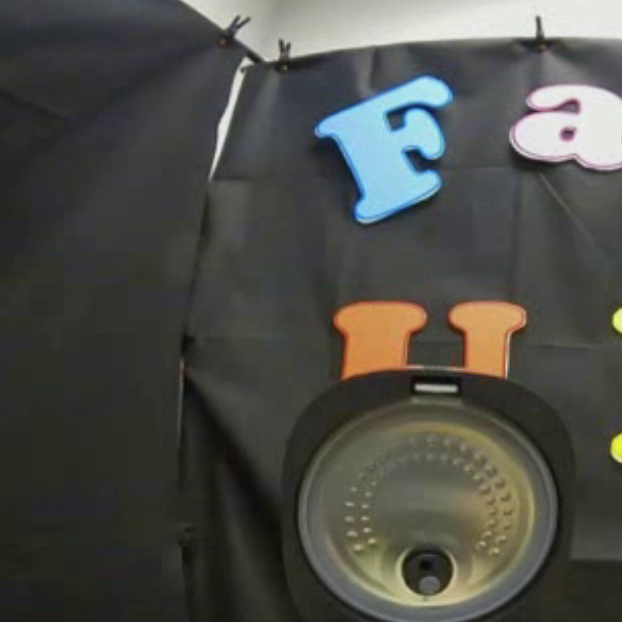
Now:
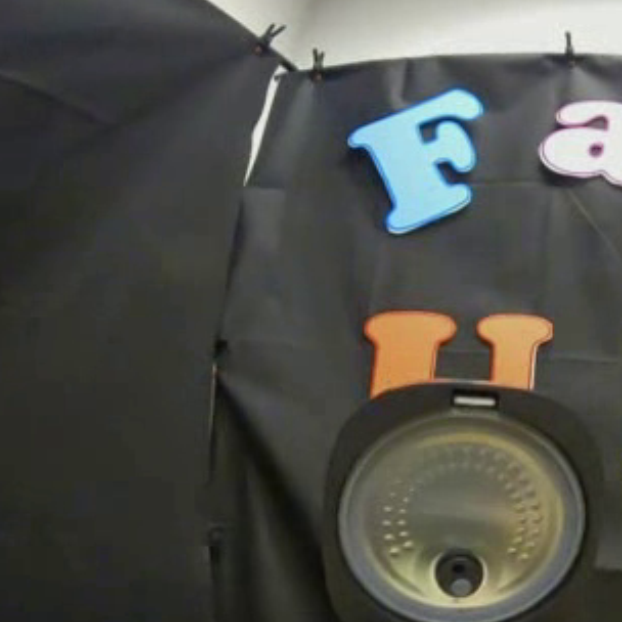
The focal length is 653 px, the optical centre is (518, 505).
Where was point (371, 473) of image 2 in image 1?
[330, 467]
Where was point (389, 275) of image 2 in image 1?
[358, 265]
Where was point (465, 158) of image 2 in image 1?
[434, 145]
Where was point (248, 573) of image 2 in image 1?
[222, 574]
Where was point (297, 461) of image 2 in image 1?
[266, 457]
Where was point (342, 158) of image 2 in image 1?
[309, 148]
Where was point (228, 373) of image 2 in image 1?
[195, 369]
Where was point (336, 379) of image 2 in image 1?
[305, 372]
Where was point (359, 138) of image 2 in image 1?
[325, 127]
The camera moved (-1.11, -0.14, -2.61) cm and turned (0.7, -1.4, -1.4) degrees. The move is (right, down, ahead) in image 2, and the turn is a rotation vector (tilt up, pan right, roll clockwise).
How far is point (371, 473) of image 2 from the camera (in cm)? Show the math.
Same point in image 1: (330, 467)
Lens distortion: too large to triangulate
Depth ≈ 49.1 cm
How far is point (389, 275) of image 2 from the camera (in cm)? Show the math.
Same point in image 1: (358, 265)
Lens distortion: too large to triangulate
Depth ≈ 105.4 cm
